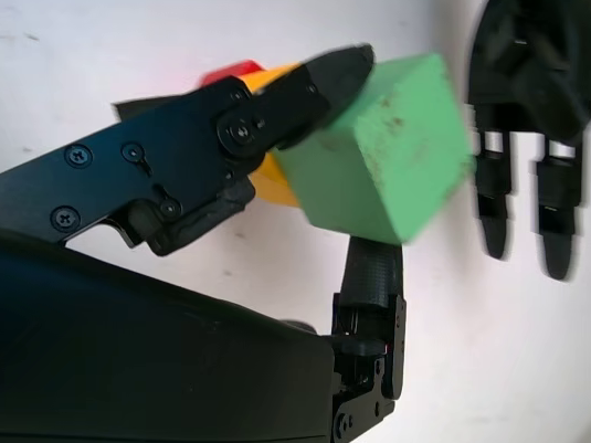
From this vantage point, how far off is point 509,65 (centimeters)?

25.7 cm

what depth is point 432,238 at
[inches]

15.7 in

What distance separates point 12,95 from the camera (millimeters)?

198 mm

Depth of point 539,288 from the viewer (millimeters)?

549 mm

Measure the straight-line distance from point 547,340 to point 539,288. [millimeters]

91 mm

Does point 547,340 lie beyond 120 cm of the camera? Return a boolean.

False

